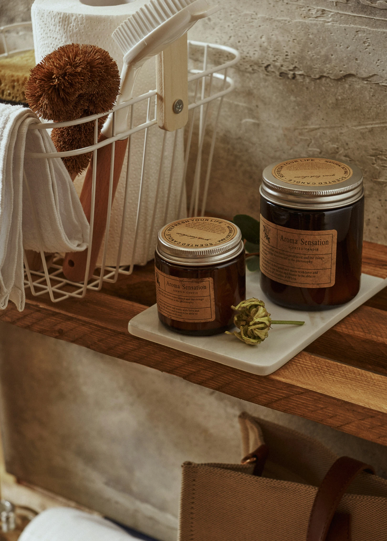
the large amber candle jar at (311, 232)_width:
3.2 in
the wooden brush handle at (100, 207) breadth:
0.9 in
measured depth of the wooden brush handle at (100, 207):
30.5 in
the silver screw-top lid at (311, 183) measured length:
3.2 in
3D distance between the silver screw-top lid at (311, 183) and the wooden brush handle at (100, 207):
7.6 in
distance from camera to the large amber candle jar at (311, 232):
27.3 in
